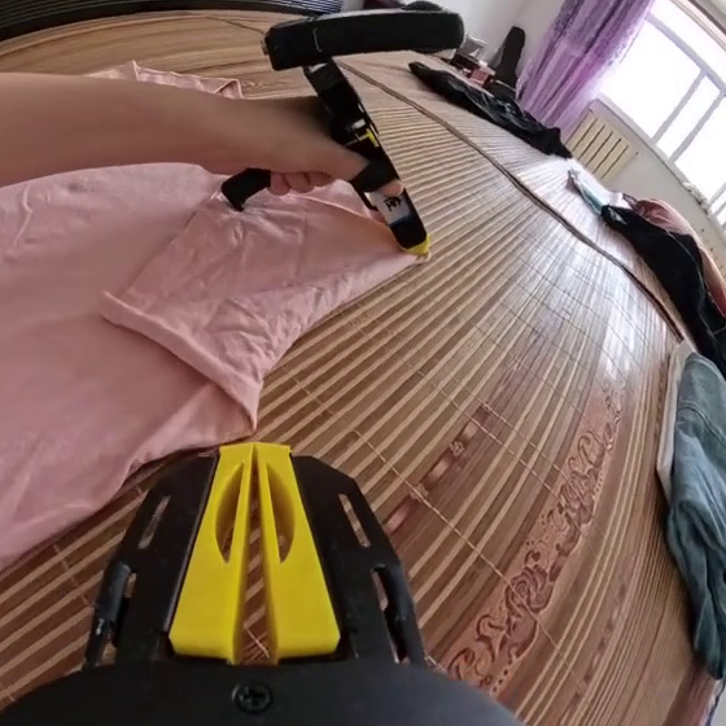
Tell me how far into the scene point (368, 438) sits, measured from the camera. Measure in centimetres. Close to 23.7 centimetres.
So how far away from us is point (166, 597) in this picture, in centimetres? Depth: 5.3 centimetres.
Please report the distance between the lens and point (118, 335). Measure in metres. 0.205 metres.
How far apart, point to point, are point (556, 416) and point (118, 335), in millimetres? Around 359 millimetres.
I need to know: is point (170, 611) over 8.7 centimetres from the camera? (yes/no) no
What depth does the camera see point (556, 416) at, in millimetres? 314 millimetres.
